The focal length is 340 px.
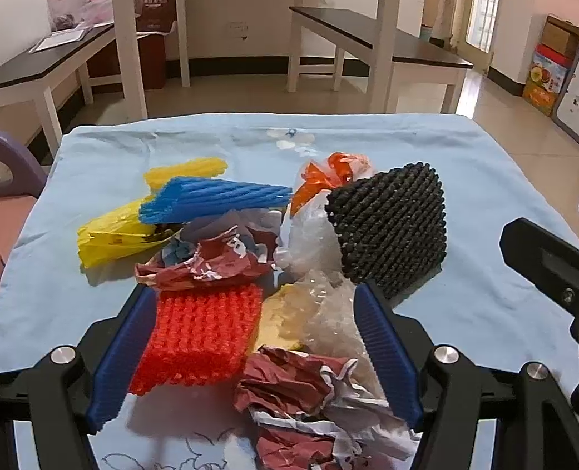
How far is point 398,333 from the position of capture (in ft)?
0.281

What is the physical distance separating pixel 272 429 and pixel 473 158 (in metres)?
0.356

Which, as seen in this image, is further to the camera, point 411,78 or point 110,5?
point 110,5

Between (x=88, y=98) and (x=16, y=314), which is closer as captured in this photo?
(x=16, y=314)

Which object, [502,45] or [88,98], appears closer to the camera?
[88,98]

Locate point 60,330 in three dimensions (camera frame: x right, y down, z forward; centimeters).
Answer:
(-14.0, 6.5, 17.4)

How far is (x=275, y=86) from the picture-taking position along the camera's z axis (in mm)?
1683

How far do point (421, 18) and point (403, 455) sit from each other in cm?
222.3

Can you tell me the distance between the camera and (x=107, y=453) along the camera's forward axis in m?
0.131

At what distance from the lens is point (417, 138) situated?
0.367m

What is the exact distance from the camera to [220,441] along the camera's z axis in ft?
0.485

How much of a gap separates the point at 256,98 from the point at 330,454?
1.635 meters

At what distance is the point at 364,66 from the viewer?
1.872m

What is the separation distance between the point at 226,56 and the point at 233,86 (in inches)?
8.87

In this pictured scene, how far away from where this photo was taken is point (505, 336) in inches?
7.81

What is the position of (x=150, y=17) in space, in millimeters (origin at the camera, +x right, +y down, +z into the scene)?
(-669, -1062, 1332)

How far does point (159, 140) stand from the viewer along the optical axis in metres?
0.318

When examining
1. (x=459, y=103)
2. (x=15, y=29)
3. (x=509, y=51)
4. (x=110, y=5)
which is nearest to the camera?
(x=15, y=29)

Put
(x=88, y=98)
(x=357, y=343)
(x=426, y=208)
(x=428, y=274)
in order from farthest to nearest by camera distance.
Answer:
(x=88, y=98) > (x=428, y=274) > (x=426, y=208) > (x=357, y=343)

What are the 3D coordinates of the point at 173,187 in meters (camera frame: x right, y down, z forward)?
(-0.060, -0.024, 0.168)

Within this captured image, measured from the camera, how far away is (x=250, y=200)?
0.197 metres

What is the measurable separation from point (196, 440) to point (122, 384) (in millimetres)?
91

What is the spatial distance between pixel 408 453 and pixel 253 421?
78 mm
